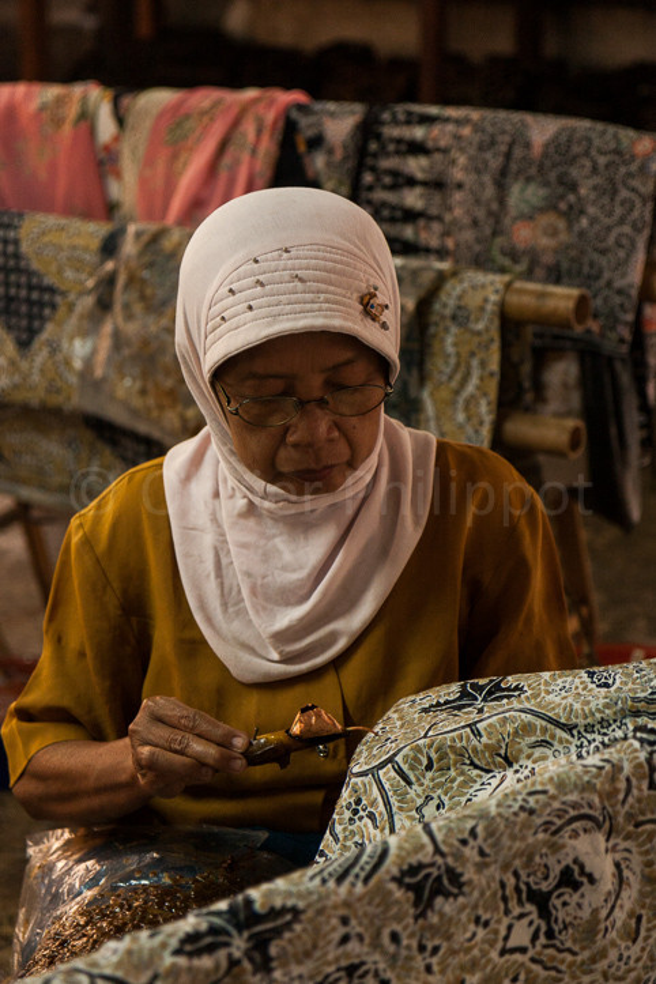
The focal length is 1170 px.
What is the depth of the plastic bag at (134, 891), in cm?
120.9
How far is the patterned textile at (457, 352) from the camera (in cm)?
201.2
